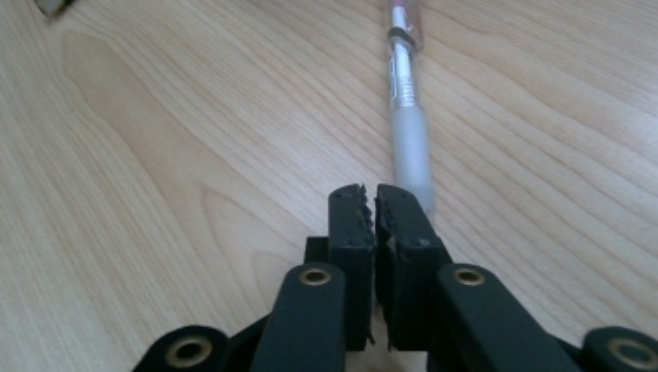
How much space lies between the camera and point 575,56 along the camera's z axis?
0.146 meters

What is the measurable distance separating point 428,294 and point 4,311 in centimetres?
12.3

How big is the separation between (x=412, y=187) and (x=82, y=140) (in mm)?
126

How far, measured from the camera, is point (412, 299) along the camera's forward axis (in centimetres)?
7.3

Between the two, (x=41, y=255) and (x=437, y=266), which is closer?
(x=437, y=266)

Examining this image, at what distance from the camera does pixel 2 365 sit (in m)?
0.105

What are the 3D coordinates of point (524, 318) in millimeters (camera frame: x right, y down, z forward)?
(31, 21, 58)

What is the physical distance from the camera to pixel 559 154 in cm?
12.3

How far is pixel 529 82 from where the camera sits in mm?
141

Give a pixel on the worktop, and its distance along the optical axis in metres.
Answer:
(142, 159), 0.139 metres

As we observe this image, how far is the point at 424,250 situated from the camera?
0.232 feet

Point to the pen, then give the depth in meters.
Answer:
[409, 133], 0.128 meters

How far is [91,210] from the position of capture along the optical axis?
0.425ft

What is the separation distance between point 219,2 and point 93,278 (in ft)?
0.459

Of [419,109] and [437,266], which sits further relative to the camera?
[419,109]

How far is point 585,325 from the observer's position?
0.311 ft

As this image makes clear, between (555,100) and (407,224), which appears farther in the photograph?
(555,100)

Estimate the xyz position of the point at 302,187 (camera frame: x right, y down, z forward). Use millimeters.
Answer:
(-8, 1, 126)

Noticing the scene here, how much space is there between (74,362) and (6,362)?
0.065 ft
